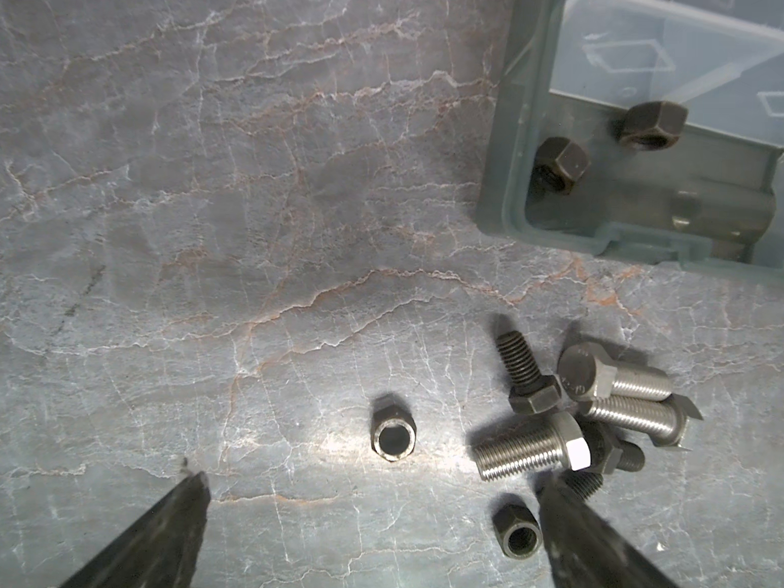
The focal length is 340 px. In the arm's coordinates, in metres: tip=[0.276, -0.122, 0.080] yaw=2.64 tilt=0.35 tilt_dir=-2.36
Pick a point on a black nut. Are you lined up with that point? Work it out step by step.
Black nut: pixel (654, 123)
Spot straight below the gripper: (355, 393)
Gap right in the image ≈ 0.121 m
Gap up in the image ≈ 0.111 m
Image right, in the arm's axes = (cos(yaw), sin(yaw)) = (cos(2.64), sin(2.64)) = (-0.877, 0.481)
Image up, in the arm's axes = (-sin(yaw), cos(yaw)) = (-0.481, -0.877)
Move = gap right × image right + gap up × image up = 0.121 × (-0.877, 0.481) + 0.111 × (-0.481, -0.877) = (-0.160, -0.039) m
Goal = tip + move = (0.276, -0.122) + (-0.160, -0.039) = (0.116, -0.161) m
Length of the move = √((-0.160)² + (-0.039)²) = 0.165 m
Lined up (within 0.02 m)? 0.165 ≥ 0.02, so no
